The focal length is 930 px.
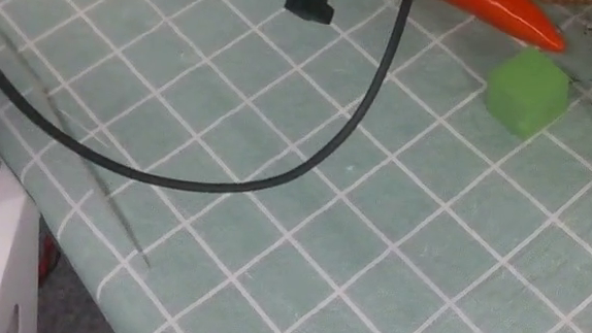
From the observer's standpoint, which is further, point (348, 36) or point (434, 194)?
point (348, 36)

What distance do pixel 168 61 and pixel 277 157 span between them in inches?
4.51

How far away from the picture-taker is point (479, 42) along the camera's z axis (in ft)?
1.986

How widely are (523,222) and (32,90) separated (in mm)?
335

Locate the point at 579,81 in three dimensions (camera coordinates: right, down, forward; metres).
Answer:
(0.178, -0.053, 0.573)

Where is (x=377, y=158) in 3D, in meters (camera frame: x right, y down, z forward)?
(0.050, -0.005, 0.568)

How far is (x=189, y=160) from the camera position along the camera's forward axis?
59.0cm

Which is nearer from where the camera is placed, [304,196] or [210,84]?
[304,196]

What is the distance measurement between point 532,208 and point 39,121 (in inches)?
12.22

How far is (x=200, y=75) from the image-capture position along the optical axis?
2.058ft

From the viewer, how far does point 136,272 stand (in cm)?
55.0

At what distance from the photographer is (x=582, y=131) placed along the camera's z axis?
0.554 metres

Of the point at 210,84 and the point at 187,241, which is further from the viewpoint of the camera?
the point at 210,84

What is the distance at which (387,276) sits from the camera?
522 millimetres

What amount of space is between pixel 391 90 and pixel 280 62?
8.0 cm

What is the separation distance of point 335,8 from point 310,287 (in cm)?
21.1

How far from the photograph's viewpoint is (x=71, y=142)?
0.591m

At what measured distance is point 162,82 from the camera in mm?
629

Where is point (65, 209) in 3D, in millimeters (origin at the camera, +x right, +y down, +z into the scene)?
(-138, 26, 585)

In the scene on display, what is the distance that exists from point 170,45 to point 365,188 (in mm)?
181

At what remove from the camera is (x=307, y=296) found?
524 millimetres
